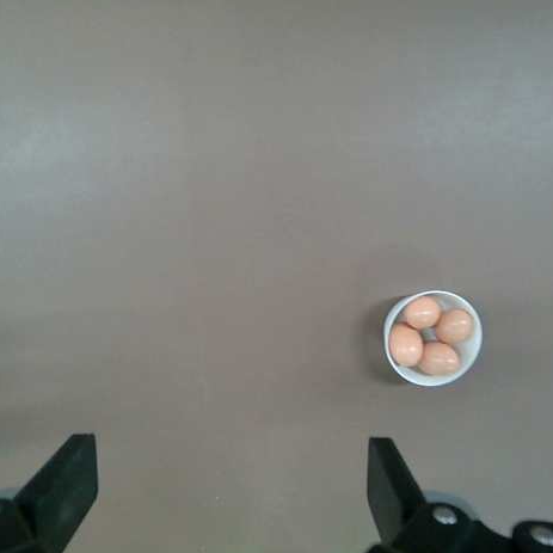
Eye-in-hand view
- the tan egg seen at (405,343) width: 3.8 centimeters
